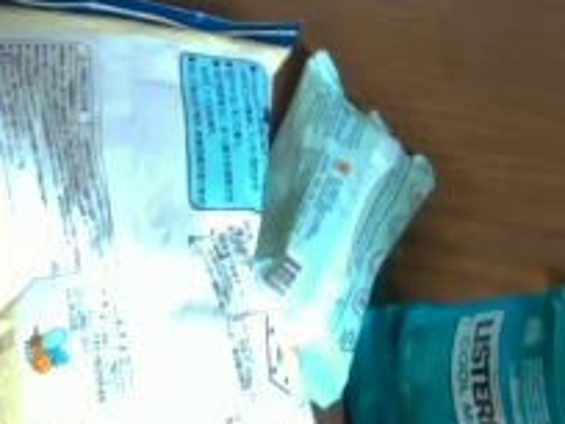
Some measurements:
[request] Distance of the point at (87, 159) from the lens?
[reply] 29.2 centimeters
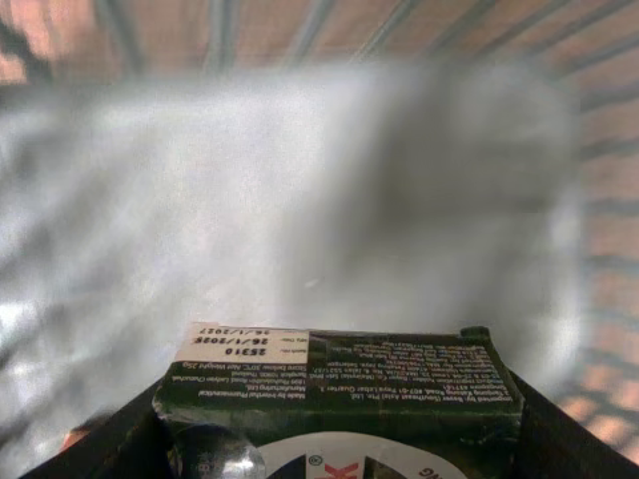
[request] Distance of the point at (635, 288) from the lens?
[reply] 27.1 centimeters
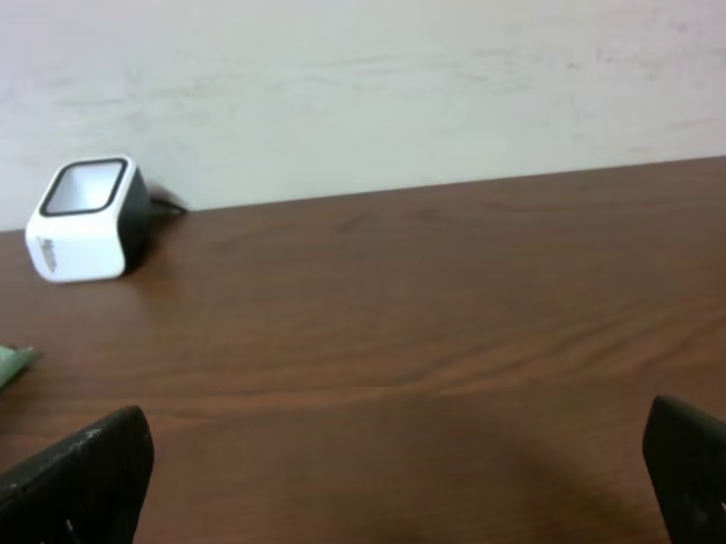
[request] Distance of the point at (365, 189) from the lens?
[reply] 61.5 centimeters
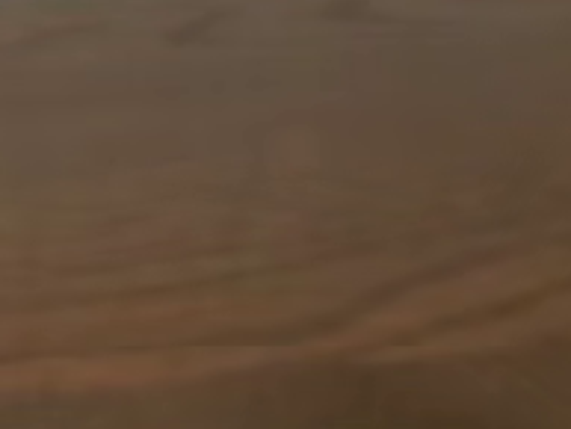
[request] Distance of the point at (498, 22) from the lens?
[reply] 51.2 centimeters
